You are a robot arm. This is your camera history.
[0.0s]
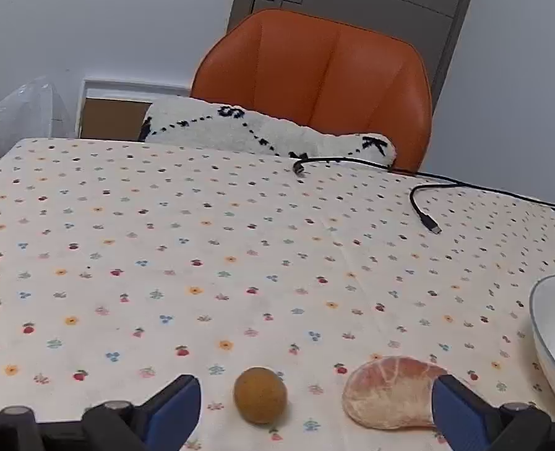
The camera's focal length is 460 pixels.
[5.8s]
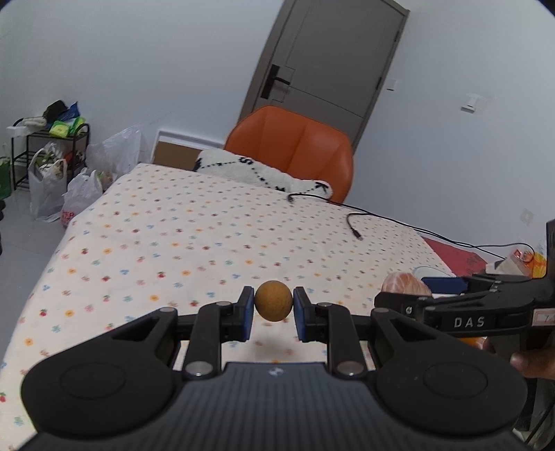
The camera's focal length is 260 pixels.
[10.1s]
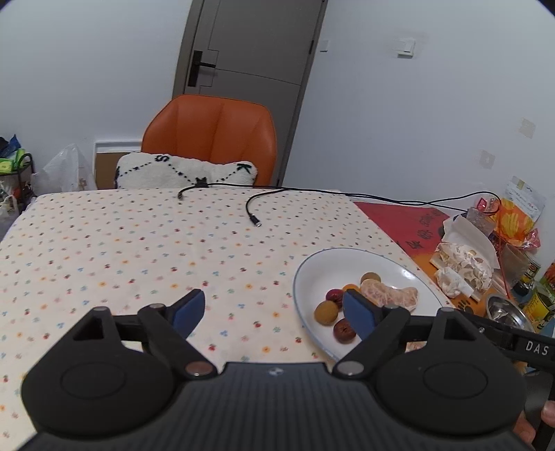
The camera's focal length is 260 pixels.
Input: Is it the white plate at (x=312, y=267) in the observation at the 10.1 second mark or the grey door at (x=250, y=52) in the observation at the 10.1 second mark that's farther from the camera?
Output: the grey door
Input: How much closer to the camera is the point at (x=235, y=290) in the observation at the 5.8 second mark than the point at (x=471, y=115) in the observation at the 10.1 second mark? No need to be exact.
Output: 0.39 m
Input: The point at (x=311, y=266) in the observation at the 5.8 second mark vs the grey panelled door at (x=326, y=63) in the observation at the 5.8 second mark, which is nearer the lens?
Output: the point at (x=311, y=266) in the observation at the 5.8 second mark
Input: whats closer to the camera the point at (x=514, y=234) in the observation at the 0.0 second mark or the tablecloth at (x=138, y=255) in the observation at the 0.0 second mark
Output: the tablecloth at (x=138, y=255) in the observation at the 0.0 second mark
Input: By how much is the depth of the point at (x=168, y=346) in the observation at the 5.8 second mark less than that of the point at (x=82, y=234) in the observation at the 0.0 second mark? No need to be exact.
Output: 0.23 m
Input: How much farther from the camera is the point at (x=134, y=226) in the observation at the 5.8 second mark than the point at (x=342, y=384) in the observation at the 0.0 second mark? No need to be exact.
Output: 0.04 m
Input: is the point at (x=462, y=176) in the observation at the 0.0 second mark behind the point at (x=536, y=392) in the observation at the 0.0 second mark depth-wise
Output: yes
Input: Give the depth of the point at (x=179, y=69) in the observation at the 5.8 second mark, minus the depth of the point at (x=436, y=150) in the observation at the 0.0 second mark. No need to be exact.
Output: -0.47 m
